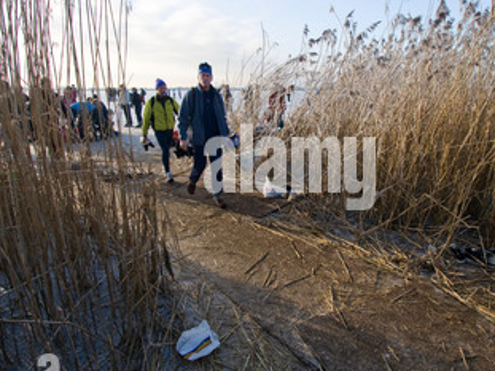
The dark trousers at (202, 164) has a depth from the camera of 4.74 m.
The distance separating the white plastic bag at (198, 343) and the distant figure at (202, 126) is roughly 2.91 m.
Measured from the camera, the closer of the distant figure at (202, 126) and the white plastic bag at (198, 343) is the white plastic bag.
